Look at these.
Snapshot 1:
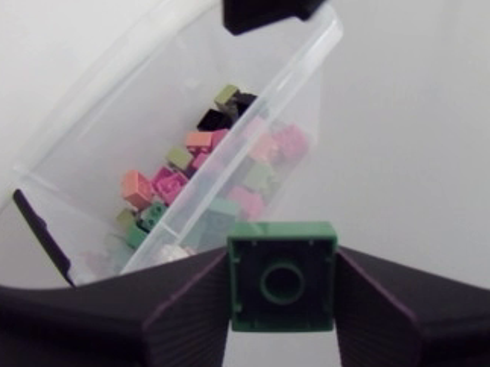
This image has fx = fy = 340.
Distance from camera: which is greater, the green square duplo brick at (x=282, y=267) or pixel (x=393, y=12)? It would be pixel (x=393, y=12).
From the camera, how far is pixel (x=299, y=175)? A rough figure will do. Looks like 389 mm.
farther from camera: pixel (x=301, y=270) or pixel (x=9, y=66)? Pixel (x=9, y=66), I'd say.
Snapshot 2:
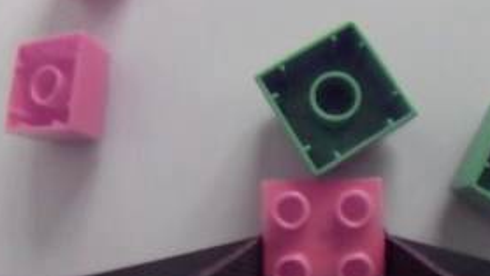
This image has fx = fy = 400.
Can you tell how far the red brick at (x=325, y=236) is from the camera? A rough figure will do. The depth is 97 mm.
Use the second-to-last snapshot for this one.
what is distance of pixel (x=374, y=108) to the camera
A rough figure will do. The depth is 399 mm.
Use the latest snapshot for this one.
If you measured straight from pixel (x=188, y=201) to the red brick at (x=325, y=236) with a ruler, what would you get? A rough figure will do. roughly 48 mm
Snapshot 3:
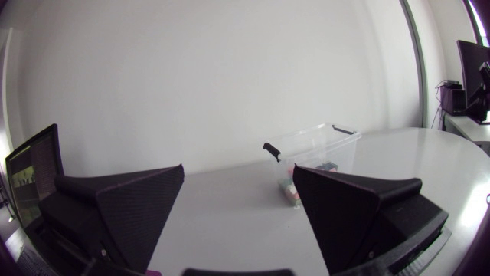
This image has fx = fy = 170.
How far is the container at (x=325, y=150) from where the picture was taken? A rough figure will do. Maybe 408 mm.
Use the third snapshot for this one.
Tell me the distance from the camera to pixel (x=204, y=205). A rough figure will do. 558 mm from the camera.
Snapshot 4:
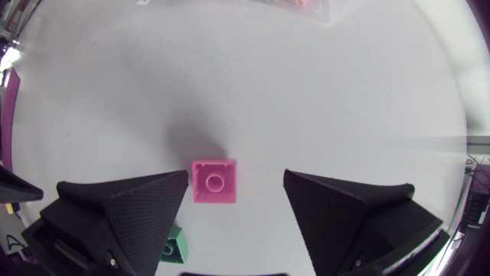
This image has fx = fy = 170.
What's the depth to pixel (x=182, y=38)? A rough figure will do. It's roughly 143 mm from the lens.
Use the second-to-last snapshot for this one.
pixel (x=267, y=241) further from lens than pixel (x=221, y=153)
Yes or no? No
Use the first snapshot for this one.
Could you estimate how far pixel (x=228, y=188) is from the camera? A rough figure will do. Somewhere near 261 mm.
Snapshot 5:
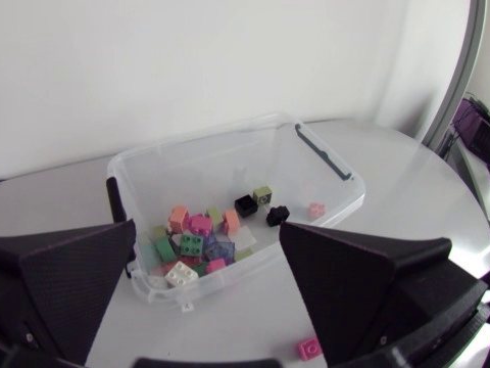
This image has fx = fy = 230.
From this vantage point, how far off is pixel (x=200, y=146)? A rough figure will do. About 306 mm.
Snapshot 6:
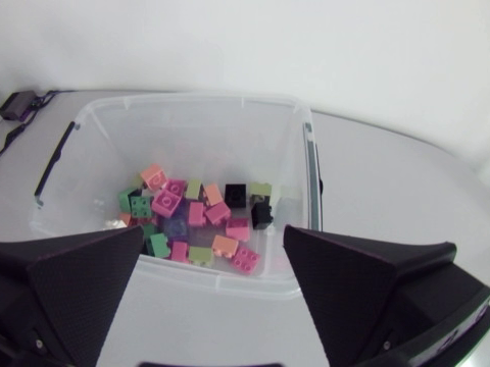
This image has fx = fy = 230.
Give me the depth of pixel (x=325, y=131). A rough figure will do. 438 mm or so.
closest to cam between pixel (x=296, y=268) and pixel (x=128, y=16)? It looks like pixel (x=296, y=268) is nearer.
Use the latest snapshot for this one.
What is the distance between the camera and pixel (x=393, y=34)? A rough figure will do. 271 mm.
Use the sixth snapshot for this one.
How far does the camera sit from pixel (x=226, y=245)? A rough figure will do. Approximately 304 mm.
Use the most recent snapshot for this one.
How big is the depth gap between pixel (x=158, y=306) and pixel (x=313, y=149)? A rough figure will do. Roughly 74 mm.
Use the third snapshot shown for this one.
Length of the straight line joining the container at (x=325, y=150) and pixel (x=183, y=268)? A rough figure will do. roughly 468 mm
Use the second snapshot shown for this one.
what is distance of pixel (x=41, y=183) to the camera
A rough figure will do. About 140 mm.
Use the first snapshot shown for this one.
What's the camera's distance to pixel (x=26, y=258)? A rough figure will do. Estimated at 448 mm.
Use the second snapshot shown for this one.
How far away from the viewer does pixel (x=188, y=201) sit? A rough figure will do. I'd estimate 126 mm.
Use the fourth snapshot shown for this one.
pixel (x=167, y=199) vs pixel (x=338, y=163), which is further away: That would be pixel (x=338, y=163).
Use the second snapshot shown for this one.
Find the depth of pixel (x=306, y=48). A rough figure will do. Depth: 103 mm.
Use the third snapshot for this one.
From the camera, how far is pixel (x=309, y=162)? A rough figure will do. I'd estimate 409 mm.
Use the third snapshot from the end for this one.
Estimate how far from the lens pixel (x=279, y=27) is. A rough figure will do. I'd estimate 146 mm.
